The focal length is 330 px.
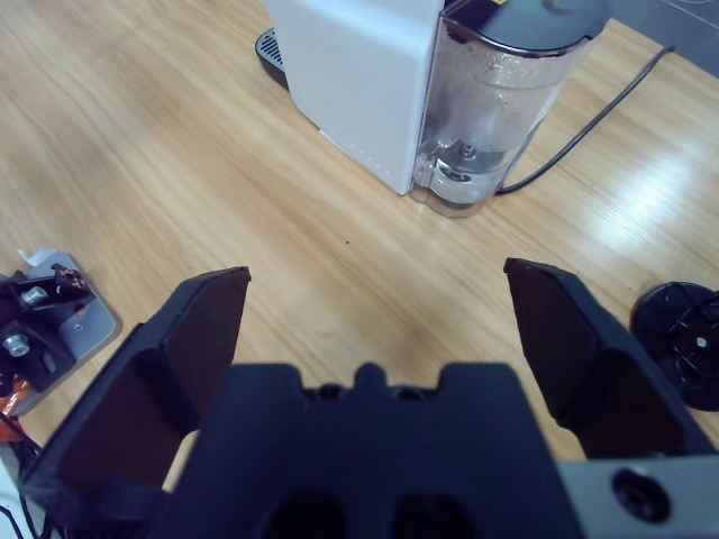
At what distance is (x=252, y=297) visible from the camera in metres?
0.30

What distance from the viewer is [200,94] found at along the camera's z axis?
391 millimetres

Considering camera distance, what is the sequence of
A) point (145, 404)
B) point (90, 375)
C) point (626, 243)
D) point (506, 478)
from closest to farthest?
1. point (506, 478)
2. point (145, 404)
3. point (90, 375)
4. point (626, 243)

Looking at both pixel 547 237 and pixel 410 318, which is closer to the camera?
pixel 410 318

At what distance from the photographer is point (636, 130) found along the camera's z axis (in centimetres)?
36.9

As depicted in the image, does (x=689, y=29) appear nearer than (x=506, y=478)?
No

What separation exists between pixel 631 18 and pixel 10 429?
2504 millimetres

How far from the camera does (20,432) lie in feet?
0.81

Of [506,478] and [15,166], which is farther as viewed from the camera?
[15,166]

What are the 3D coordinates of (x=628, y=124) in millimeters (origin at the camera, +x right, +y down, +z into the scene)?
(295, -183, 372)

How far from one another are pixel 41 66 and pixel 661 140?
0.77 m

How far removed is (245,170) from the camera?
35.1 centimetres

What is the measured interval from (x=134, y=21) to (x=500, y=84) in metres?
0.53

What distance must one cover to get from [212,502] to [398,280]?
0.27 m

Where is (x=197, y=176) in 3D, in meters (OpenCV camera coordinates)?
(-0.179, -0.114, 0.348)

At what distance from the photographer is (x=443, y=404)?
5.1 cm

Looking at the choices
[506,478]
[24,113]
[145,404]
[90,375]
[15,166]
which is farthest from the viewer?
[24,113]

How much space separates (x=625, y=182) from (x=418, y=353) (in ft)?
0.94

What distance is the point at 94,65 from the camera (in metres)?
0.41

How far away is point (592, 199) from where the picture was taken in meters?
0.34

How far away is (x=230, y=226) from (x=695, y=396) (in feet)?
1.41

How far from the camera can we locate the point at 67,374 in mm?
272

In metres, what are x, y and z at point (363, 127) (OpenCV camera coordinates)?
(-0.005, -0.143, 0.302)
